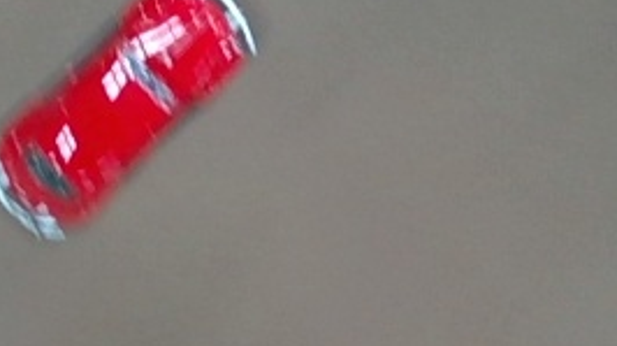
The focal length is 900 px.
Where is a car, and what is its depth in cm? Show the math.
Position in the image: (179, 45)
Edges: (80, 63), (158, 143)
Span in the image = sqrt((158 - 80)^2 + (143 - 63)^2) = 112 px
True span ≈ 4.3 cm
Distance = focal length * true span / span in the image = 900 * 4.3 / 112 = 34.6 cm
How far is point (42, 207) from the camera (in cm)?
36.4
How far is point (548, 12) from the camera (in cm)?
36.1
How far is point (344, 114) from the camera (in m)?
0.364
